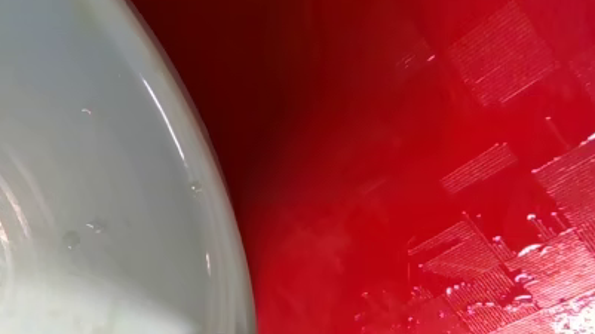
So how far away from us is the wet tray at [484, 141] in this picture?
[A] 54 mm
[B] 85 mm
[B]
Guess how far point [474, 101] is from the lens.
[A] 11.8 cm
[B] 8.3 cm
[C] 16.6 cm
[B]
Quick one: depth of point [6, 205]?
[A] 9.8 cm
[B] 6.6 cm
[A]
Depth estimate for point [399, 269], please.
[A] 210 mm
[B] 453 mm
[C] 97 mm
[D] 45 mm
[C]
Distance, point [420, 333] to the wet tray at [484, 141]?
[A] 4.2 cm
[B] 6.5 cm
[A]
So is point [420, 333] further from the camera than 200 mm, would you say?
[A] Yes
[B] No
[B]
